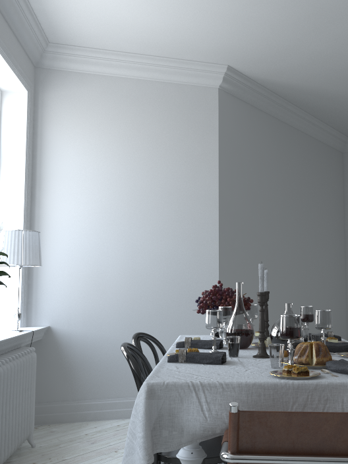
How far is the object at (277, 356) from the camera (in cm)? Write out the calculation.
Endpoints: (277, 343), (277, 369)
Physical size ≈ 10.2 cm
Size in the image = 369 − 343 = 26 px
Focal length ≈ 580 px
Depth = focal length × physical size ÷ size in the image = 580 × 10.2 ÷ 26 = 227.5 cm
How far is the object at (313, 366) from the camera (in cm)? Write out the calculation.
Endpoints: (282, 363), (338, 361)
Physical size ≈ 22.8 cm
Size in the image = √((338 − 282)² + (363 − 361)²) = 56 px
Depth = focal length × physical size ÷ size in the image = 580 × 22.8 ÷ 56 = 236.1 cm
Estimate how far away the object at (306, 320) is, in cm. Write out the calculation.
Endpoints: (307, 306), (307, 341)
Physical size ≈ 20.2 cm
Size in the image = 341 − 306 = 35 px
Depth = focal length × physical size ÷ size in the image = 580 × 20.2 ÷ 35 = 334.7 cm
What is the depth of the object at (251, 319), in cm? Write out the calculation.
Endpoints: (252, 304), (254, 334)
Physical size ≈ 19.2 cm
Size in the image = √((254 − 252)² + (334 − 304)²) = 30 px
Depth = focal length × physical size ÷ size in the image = 580 × 19.2 ÷ 30 = 371.2 cm
